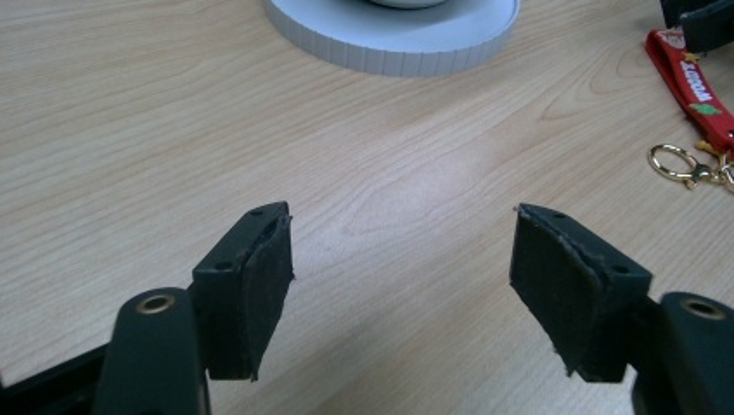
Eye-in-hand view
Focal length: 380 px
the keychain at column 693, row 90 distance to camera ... 214 millimeters
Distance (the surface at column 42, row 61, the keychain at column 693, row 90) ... 355 millimeters
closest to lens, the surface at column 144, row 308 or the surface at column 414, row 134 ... The surface at column 144, row 308
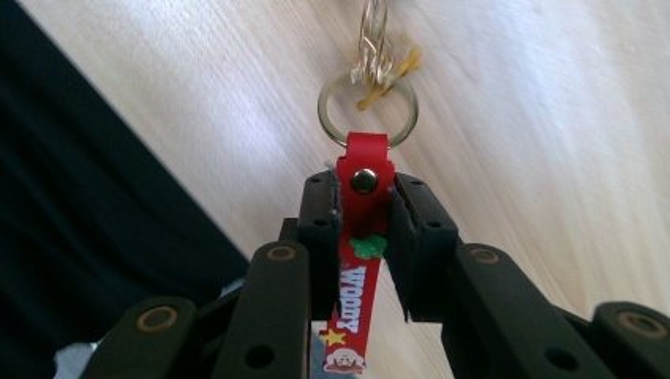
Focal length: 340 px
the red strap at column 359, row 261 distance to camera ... 110 millimeters
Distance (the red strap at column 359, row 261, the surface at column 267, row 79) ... 86 millimeters
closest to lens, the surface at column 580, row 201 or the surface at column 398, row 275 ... The surface at column 398, row 275
